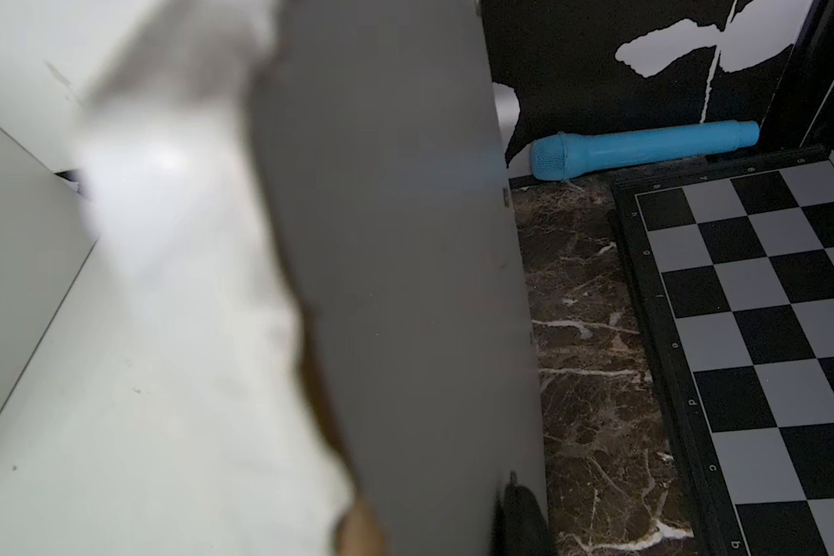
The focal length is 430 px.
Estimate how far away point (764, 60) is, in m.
0.409
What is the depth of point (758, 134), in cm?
47.2
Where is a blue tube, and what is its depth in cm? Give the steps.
Pixel: (565, 157)
Opposite edges: (530, 159), (758, 138)
Apparent span = √((758 - 530)² + (159 - 138)²) = 229 px
Real span ≈ 23.8 cm
Depth = focal length · real span / apparent span = 430 · 23.8 / 229 = 44.7 cm
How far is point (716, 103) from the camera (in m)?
0.447
